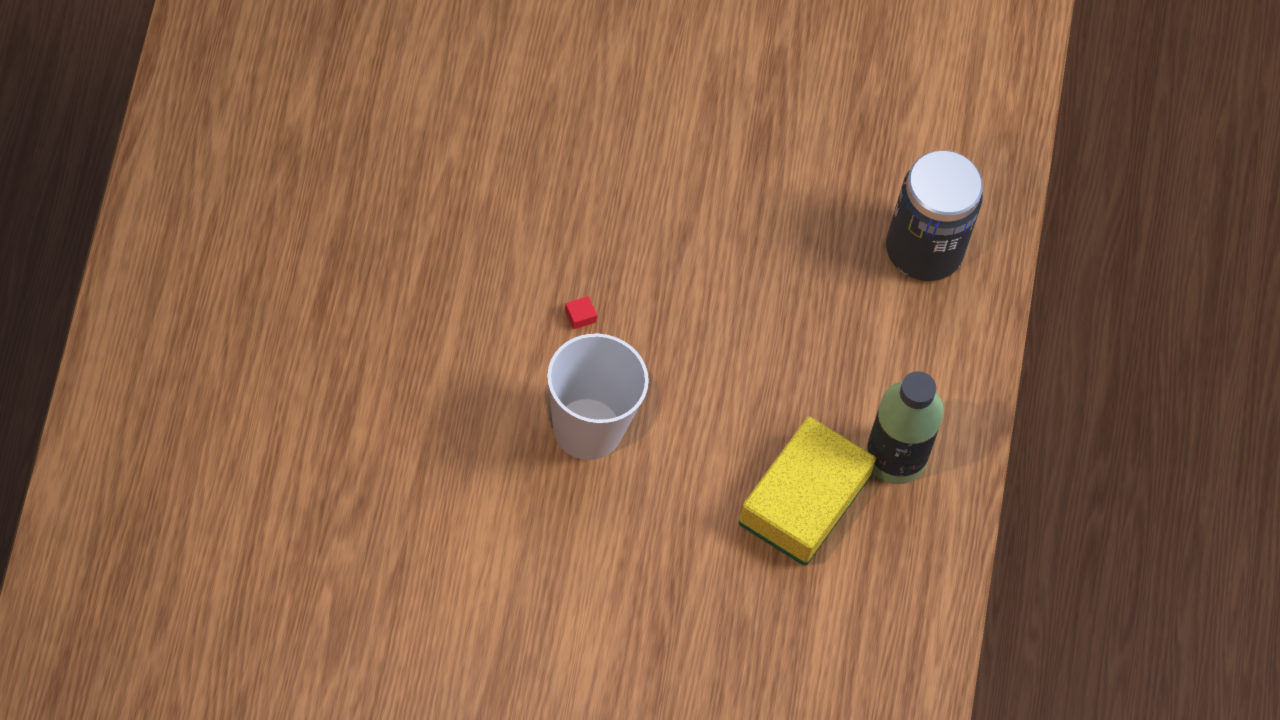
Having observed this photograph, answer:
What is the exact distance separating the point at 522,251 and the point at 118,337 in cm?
37.1

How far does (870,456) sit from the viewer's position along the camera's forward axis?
4122mm

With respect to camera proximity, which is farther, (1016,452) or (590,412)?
(1016,452)

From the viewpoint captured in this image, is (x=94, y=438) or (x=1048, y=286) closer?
(x=94, y=438)

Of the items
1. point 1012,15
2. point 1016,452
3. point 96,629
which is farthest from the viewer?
point 1016,452

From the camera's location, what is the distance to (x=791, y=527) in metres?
4.081

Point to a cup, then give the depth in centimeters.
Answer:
[594,393], 415.1 centimeters

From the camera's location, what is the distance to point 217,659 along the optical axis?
4.006 m

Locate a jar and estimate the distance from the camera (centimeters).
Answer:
(935, 215), 415.6 centimeters

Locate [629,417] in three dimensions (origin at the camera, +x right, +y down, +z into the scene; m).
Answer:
(-0.009, 0.050, 4.064)

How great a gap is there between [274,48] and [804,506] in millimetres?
663

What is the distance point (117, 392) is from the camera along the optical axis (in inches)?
162.11

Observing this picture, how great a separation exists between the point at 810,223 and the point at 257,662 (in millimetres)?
667

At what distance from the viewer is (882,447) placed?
4.113m

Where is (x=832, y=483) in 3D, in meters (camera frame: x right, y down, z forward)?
(0.167, 0.107, 4.106)

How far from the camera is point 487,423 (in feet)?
13.587

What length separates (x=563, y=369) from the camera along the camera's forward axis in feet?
13.459

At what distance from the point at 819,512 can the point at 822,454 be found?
0.057m

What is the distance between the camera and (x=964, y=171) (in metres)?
4.174
